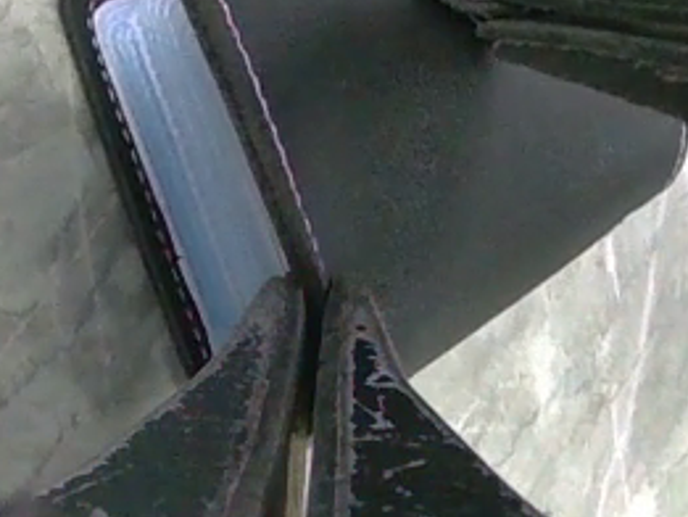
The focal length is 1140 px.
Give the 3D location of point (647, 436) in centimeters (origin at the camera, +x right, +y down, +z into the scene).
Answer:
(6.7, 3.9, 25.3)

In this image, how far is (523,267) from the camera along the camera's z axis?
0.18 metres

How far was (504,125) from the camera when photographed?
0.17 metres

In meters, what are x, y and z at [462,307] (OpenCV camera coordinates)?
(0.018, 0.007, 0.168)

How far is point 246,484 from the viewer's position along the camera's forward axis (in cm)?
8.4

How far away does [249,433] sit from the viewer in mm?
94

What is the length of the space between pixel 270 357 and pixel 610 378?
14.7 cm

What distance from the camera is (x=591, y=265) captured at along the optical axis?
0.24 metres

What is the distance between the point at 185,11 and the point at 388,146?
3.3 centimetres

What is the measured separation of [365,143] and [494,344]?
77mm

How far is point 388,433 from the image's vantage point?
94 millimetres

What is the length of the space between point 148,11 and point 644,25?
66 millimetres

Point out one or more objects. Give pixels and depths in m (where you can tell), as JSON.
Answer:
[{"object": "black card holder", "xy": [454, 125], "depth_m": 0.164}, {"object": "pale blue window", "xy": [191, 151]}]

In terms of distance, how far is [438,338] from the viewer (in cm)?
16.7

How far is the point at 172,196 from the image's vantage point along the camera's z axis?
0.16 metres
